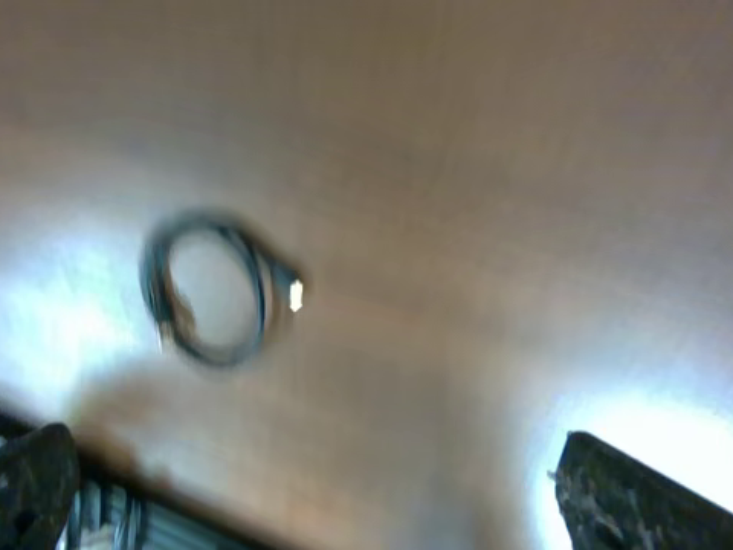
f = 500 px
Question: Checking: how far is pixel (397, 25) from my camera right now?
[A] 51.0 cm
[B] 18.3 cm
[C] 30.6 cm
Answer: C

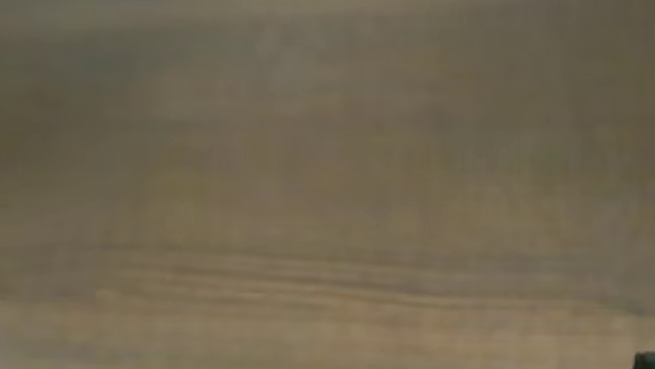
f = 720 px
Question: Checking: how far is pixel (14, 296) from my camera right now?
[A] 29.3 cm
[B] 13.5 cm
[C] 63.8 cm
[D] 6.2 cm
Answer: C

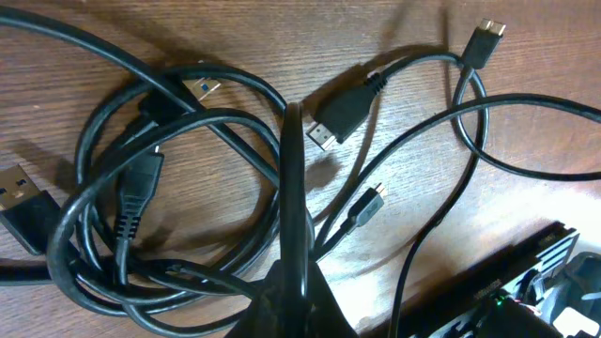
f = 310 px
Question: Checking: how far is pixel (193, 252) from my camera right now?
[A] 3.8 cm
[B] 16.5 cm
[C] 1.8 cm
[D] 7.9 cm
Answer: B

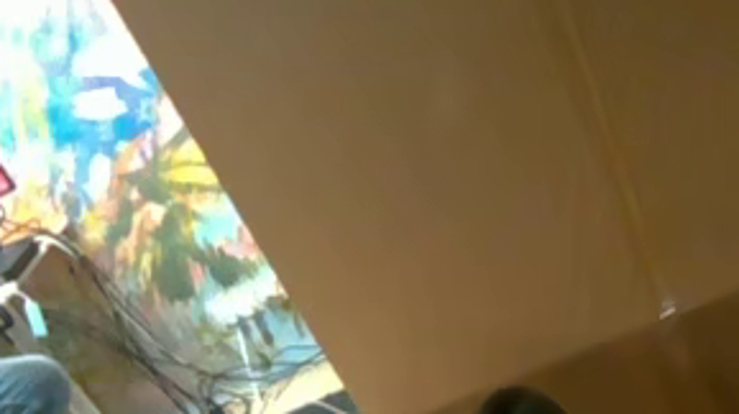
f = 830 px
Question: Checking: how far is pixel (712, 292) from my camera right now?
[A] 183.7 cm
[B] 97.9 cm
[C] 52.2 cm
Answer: B

